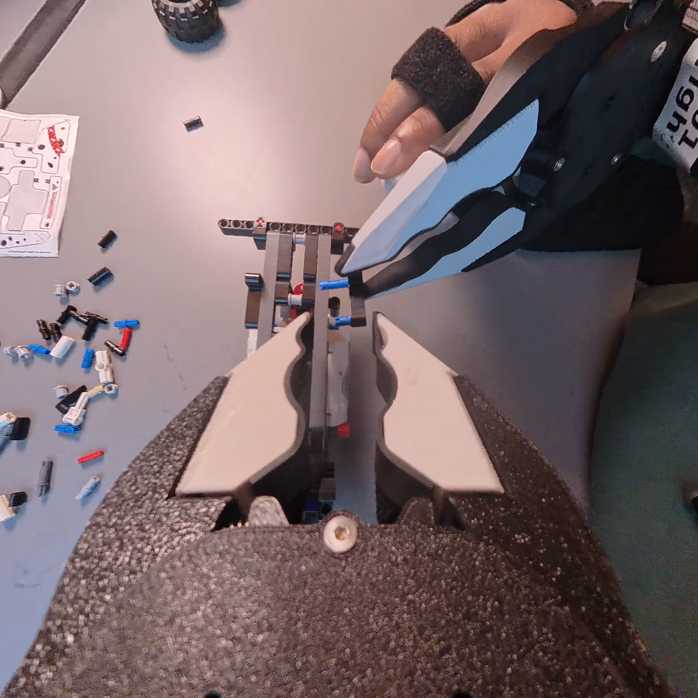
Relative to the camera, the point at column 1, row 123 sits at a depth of 25.1 cm.
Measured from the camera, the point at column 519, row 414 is 24.0 cm away.
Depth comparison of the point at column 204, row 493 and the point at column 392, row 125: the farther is the point at column 392, row 125.
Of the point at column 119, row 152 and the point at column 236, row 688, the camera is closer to the point at column 236, row 688.
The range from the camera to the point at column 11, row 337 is 22.5 cm.
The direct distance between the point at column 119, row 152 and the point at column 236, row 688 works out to 36.2 cm.
